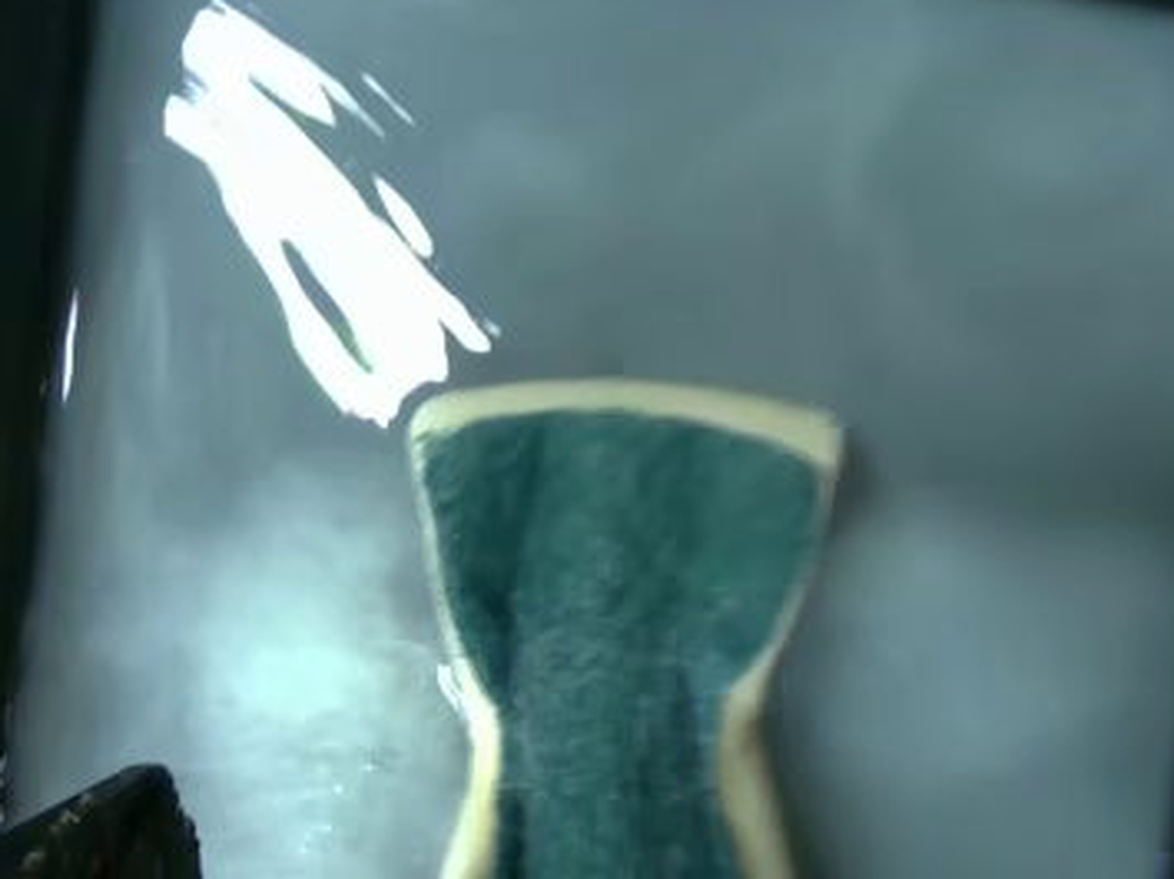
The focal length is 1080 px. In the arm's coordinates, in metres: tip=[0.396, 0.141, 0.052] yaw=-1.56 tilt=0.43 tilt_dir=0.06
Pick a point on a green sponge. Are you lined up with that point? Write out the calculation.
Green sponge: at (621, 495)
Spot straight below the gripper: (728, 723)
Offset right in the image ≈ -0.013 m
Offset up in the image ≈ 0.027 m
Image right, in the arm's axes = (cos(yaw), sin(yaw)) = (cos(-1.56), sin(-1.56)) = (0.011, -1.000)
Image up, in the arm's axes = (-sin(yaw), cos(yaw)) = (1.000, 0.011)
Move = offset right × image right + offset up × image up = -0.013 × (0.011, -1.000) + 0.027 × (1.000, 0.011) = (0.027, 0.013) m
New position = tip + move = (0.396, 0.141) + (0.027, 0.013) = (0.423, 0.154) m
Distance to move = √(0.027² + 0.013²) = 0.030 m
Lined up (within 0.02 m)? 0.030 ≥ 0.02, so no
